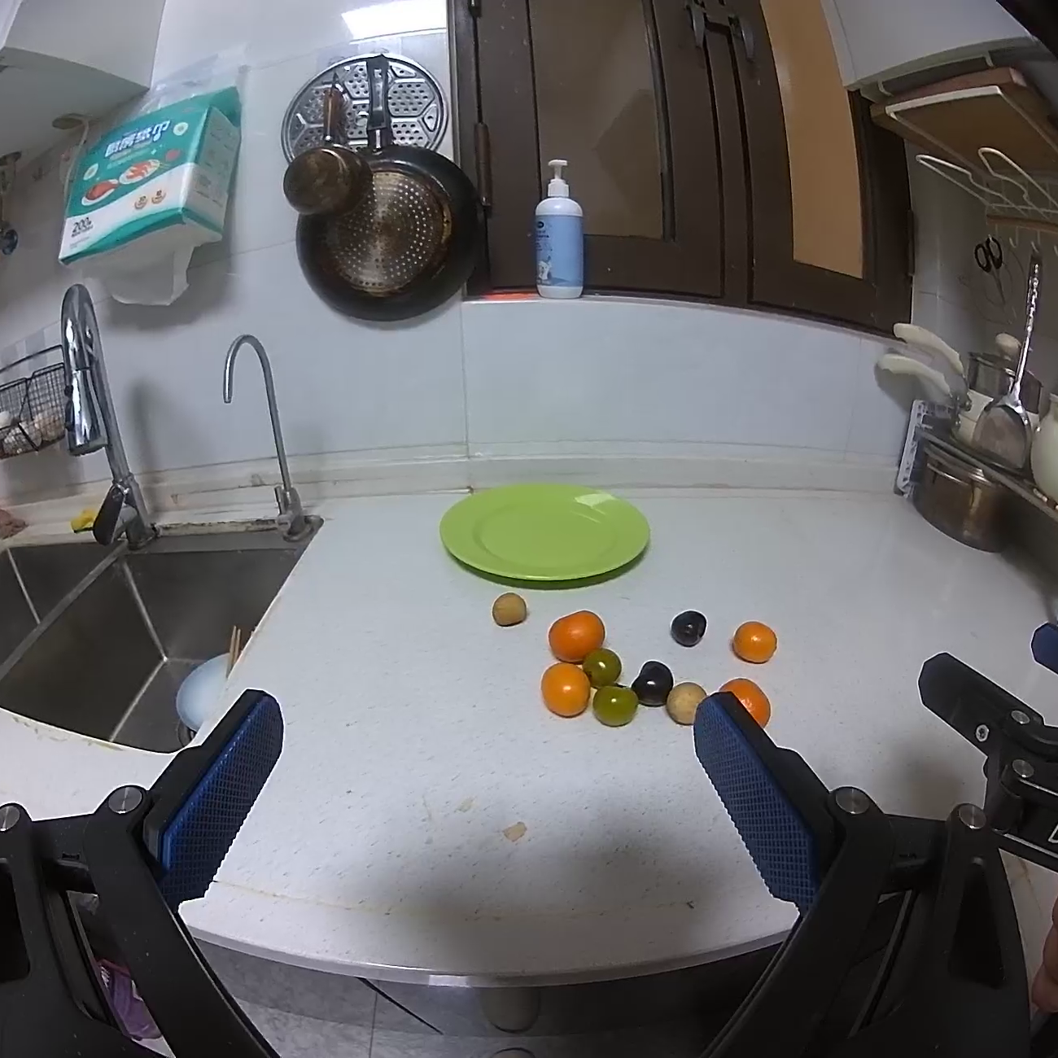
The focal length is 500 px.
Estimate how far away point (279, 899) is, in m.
0.20
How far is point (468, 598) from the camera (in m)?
0.44
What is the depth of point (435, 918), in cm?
19.8
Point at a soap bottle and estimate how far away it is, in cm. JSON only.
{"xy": [559, 218], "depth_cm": 50.0}
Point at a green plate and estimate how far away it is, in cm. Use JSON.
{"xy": [514, 531], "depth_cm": 54.5}
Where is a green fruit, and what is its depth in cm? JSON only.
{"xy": [600, 662], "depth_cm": 33.1}
